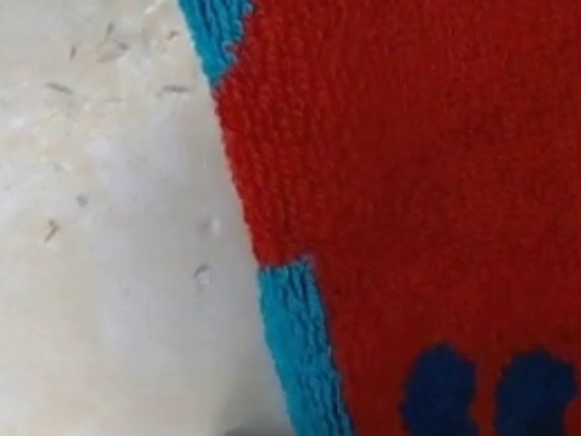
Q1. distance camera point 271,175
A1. The camera is 0.124 meters from point 271,175.

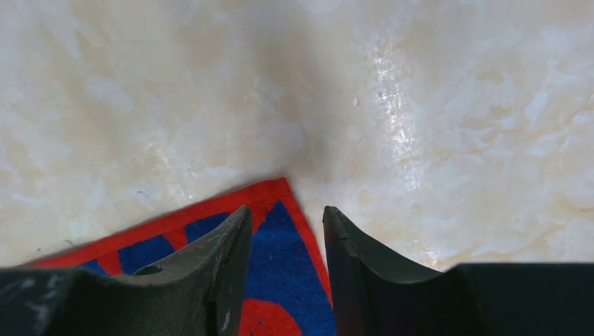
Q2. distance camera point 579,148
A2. The camera is 0.150 meters from point 579,148.

